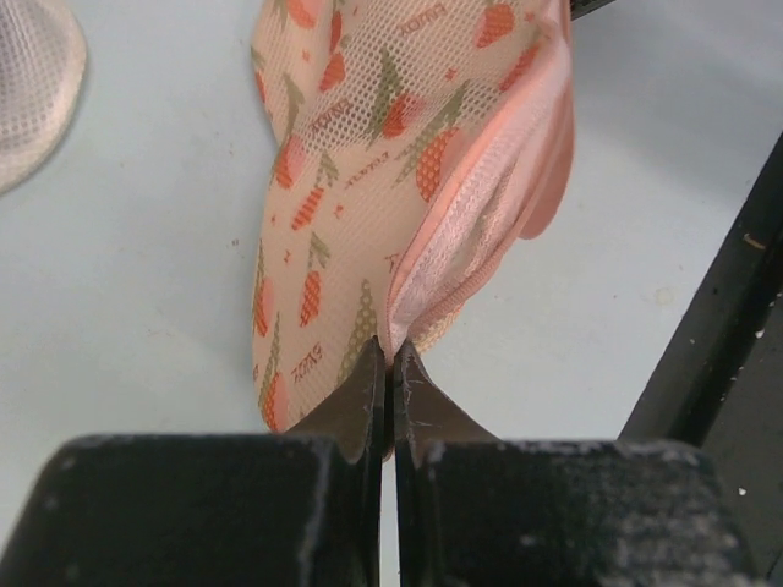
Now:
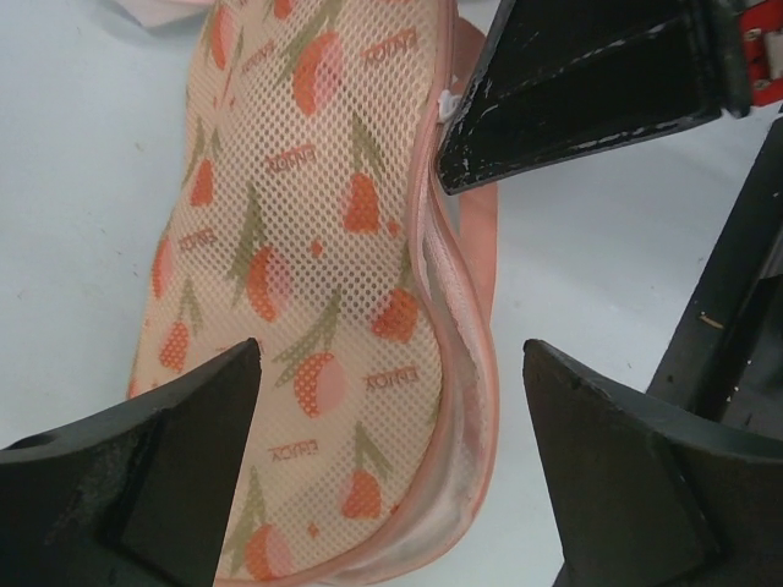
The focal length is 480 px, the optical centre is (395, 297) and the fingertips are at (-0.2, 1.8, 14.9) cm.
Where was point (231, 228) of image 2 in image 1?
[367, 90]
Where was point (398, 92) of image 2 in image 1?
out of view
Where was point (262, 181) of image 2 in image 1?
[395, 44]
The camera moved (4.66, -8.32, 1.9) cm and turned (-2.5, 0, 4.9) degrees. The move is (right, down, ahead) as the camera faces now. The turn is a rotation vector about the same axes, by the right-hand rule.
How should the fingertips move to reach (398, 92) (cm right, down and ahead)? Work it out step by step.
Match in image 1: out of view, so can't triangulate
Depth by eye ≈ 16.1 cm
Right of the camera = (x - centre x) × depth / focal length = (398 - 395) × 16.1 / 480 = 0.1 cm
Down from the camera = (y - centre y) × depth / focal length = (92 - 297) × 16.1 / 480 = -6.9 cm
From the fingertips = (right, down, depth) - fingertips = (0.1, -6.9, 16.1) - (-0.2, 1.8, 14.9) = (0.3, -8.7, 1.2) cm
Would the fingertips close on that exact spot? no
